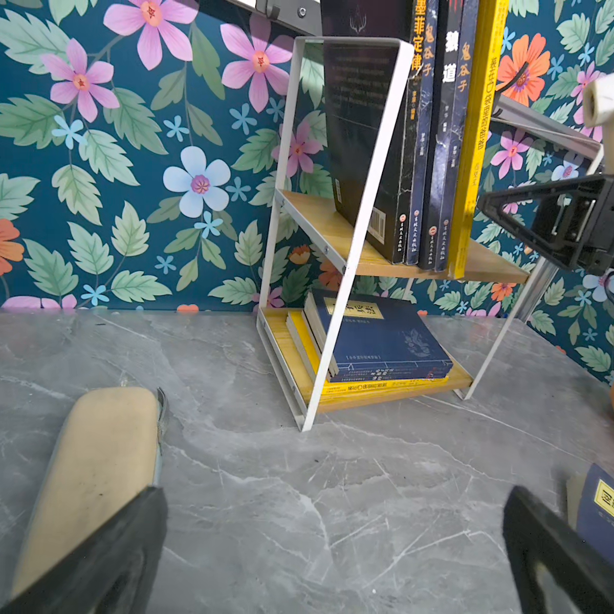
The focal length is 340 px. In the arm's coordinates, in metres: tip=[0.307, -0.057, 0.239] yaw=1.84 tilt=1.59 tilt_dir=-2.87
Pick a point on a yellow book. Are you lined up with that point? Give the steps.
Yellow book: pixel (491, 22)
Where the gripper would land if it went straight down: below the image
Error right in the image ≈ 0.074 m
Error up in the image ≈ 0.242 m
Image right, in the arm's axes = (cos(yaw), sin(yaw)) = (cos(1.84), sin(1.84)) = (-0.266, 0.964)
Image up, in the arm's axes = (-sin(yaw), cos(yaw)) = (-0.964, -0.266)
Move = error right × image right + error up × image up = 0.074 × (-0.266, 0.964) + 0.242 × (-0.964, -0.266) = (-0.253, 0.007) m
Goal = tip + move = (0.307, -0.057) + (-0.253, 0.007) = (0.054, -0.050) m
Distance to move = √((-0.253)² + 0.007²) = 0.253 m
Lined up (within 0.02 m)? 0.253 ≥ 0.02, so no
